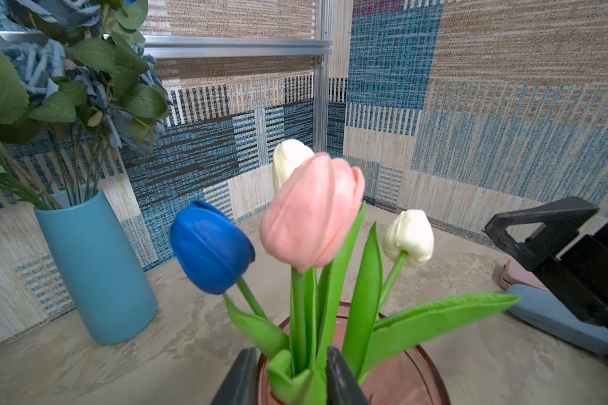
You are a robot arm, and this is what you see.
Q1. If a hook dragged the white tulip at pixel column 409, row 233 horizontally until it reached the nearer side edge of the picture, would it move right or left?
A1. right

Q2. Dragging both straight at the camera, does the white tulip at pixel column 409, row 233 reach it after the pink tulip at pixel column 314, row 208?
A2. yes

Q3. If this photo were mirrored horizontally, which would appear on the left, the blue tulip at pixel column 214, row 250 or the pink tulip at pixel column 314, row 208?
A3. the pink tulip

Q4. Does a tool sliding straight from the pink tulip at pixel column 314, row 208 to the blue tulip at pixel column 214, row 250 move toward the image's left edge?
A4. yes

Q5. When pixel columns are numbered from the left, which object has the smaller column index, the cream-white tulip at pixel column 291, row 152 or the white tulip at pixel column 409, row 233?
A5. the cream-white tulip

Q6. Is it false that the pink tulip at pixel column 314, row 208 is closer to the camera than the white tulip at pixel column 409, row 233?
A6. no

